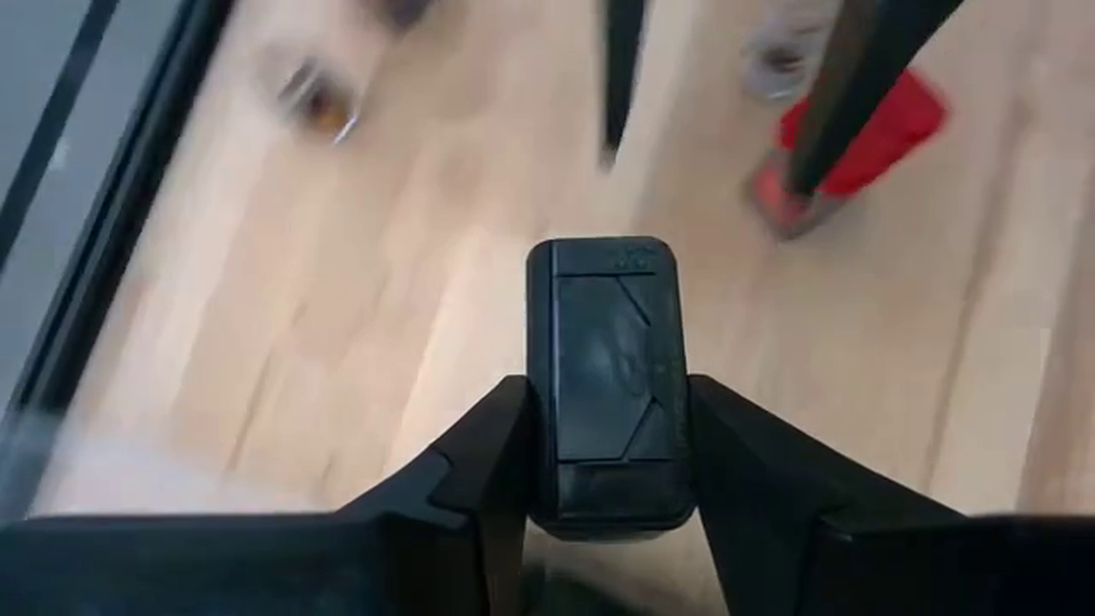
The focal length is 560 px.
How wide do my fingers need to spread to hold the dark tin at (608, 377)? 2.7 cm
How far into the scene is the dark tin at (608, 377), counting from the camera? 9.9 cm
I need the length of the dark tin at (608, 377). 5.5 cm
